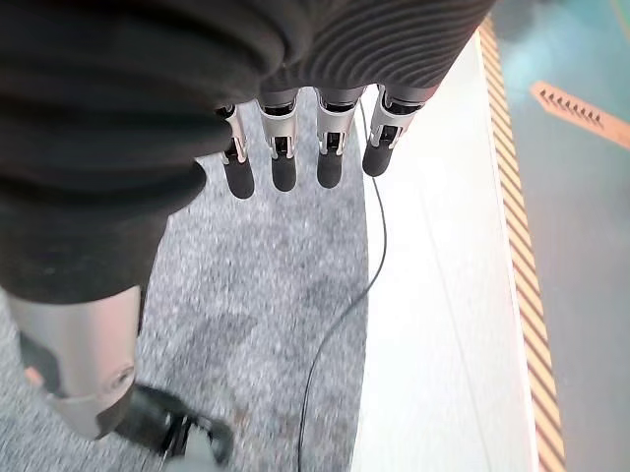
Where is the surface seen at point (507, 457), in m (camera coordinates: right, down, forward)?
(0.424, 0.424, 0.644)

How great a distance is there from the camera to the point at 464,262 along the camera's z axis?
793 mm

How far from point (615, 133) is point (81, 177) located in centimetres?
183.9

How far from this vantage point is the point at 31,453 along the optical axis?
0.403 metres

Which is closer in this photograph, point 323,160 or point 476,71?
point 323,160

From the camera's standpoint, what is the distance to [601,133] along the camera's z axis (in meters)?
1.210

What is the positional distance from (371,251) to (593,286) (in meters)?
0.725

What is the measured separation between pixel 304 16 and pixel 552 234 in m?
1.140

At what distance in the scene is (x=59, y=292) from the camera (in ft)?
0.179

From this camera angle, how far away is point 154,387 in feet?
1.542

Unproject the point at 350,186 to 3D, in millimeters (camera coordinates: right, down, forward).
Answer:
(117, -161, 747)

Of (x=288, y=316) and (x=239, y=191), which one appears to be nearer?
(x=239, y=191)

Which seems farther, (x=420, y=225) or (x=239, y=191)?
(x=420, y=225)

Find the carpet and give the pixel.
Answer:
[267,296]

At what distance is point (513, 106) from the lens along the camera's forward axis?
109.5cm

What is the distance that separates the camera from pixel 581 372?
30.94 inches

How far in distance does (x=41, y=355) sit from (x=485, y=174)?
3.566 ft

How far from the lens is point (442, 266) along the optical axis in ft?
2.513
